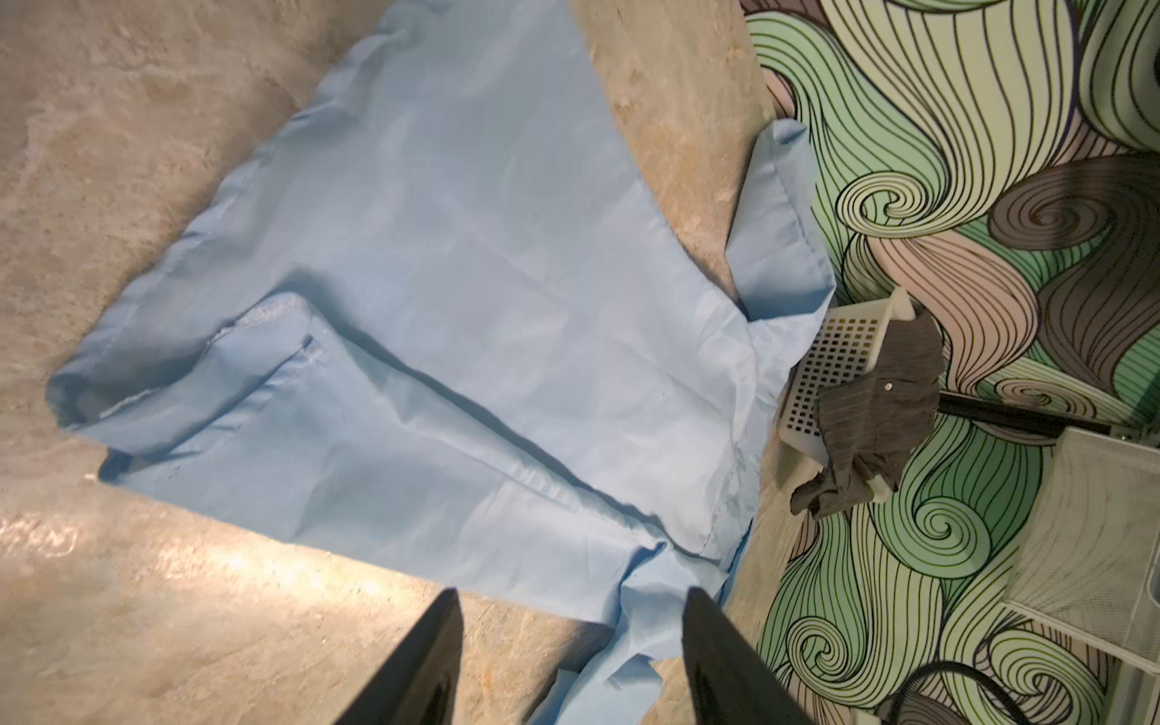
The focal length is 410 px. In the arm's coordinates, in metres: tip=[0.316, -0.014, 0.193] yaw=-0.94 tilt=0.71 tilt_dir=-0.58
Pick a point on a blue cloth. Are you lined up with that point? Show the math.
Blue cloth: at (429, 366)
Where the gripper would land if it went straight down: (364, 406)
Error right in the image ~ 0.040 m
Error up in the image ~ 0.016 m
Image right, in the arm's axes = (cos(yaw), sin(yaw)) = (cos(-0.94), sin(-0.94)) = (0.590, -0.808)
Image up, in the arm's axes = (-sin(yaw), cos(yaw)) = (0.808, 0.590)
Move = error right * image right + error up * image up = 0.040 * (0.590, -0.808) + 0.016 * (0.808, 0.590) = (0.037, -0.023) m
New position = tip + move = (0.316, -0.014) + (0.037, -0.023) = (0.353, -0.037) m
Distance to move = sqrt(0.037**2 + (-0.023)**2) = 0.044 m
Lined up (within 0.02 m)? 0.044 >= 0.02, so no
